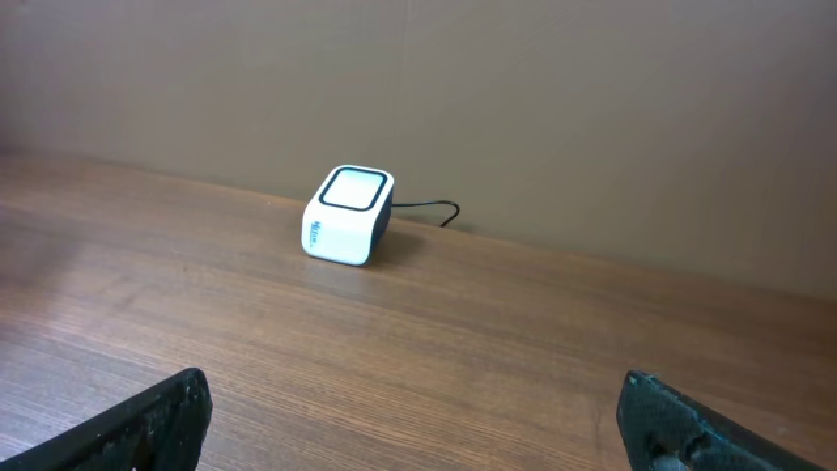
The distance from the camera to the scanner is 50.5 centimetres.
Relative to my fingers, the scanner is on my left.
